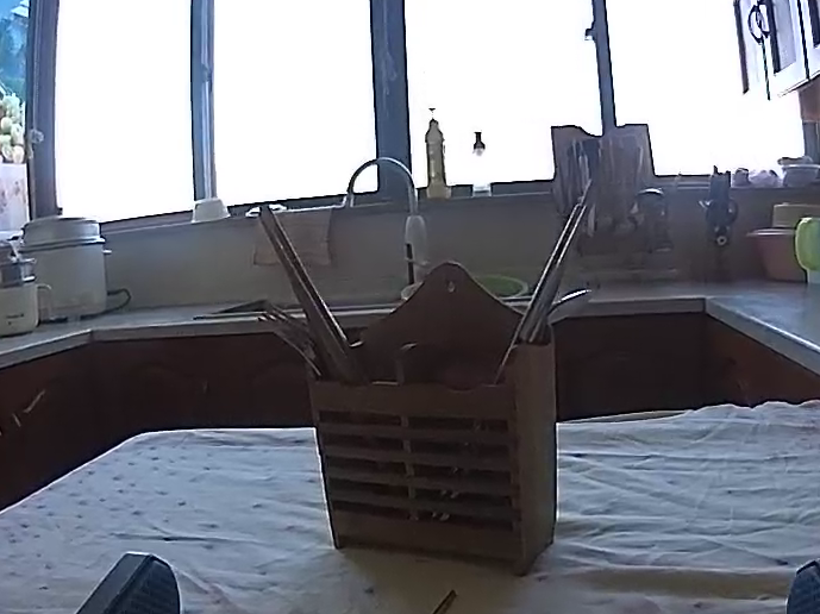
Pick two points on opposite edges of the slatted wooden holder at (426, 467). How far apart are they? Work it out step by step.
Real span: about 15.6 cm
Opposite edges: (325, 490), (556, 454)
Span in the image = sqrt((556 - 325)^2 + (490 - 454)^2) = 234 px
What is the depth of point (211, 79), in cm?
223.7
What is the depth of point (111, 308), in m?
2.074
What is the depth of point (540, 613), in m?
0.376
